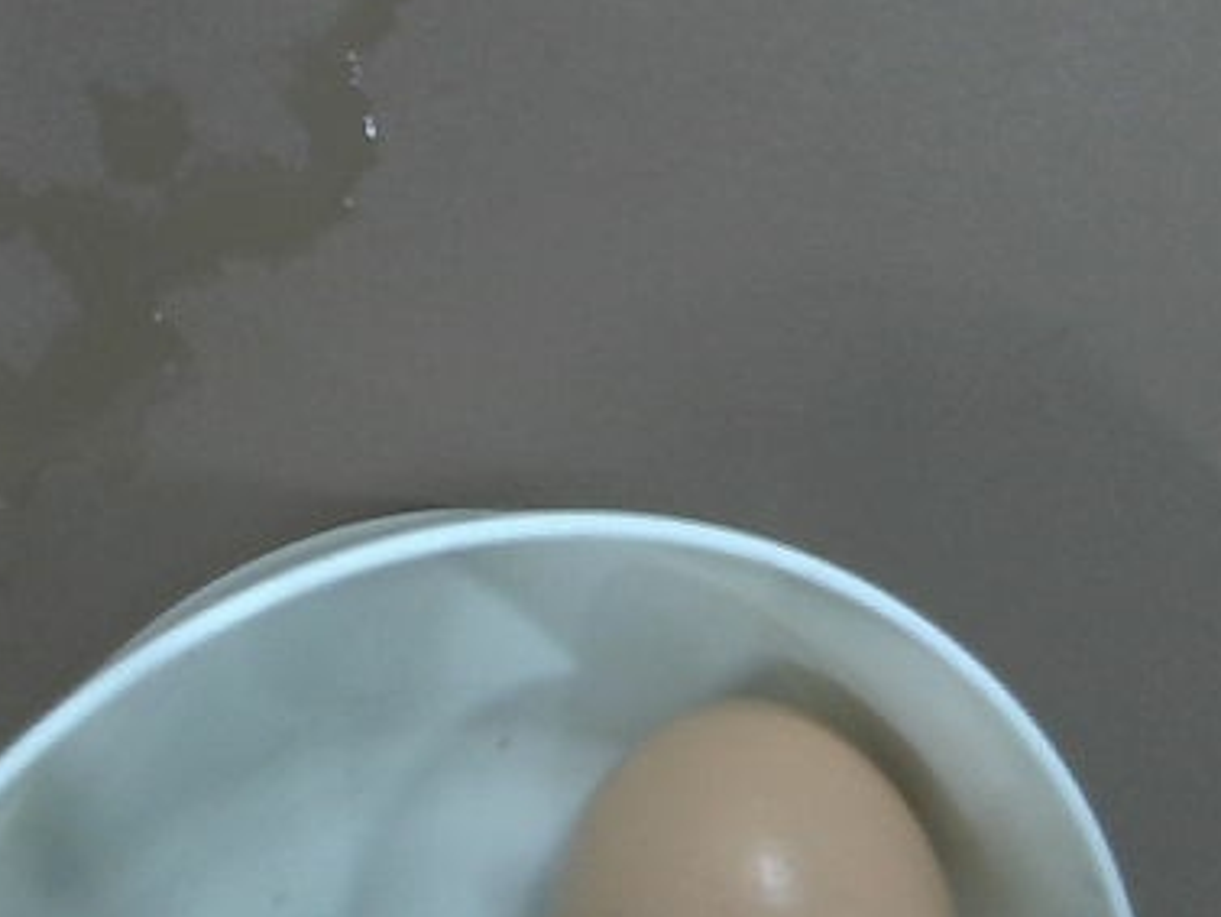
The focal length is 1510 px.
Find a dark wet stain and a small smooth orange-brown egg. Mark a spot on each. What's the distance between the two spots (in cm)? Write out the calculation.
Dark wet stain: at (176, 208), depth: about 15.5 cm
Small smooth orange-brown egg: at (753, 882), depth: about 14.1 cm
Offset across the image: about 8.6 cm
Depth offset = 15.5 - 14.1 = 1.4 cm
Distance = sqrt(offset across the image^2 + depth offset^2) = sqrt(8.6^2 + 1.4^2) = 8.7 cm
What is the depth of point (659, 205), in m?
0.169
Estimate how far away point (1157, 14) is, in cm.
18.4
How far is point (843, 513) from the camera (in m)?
0.179
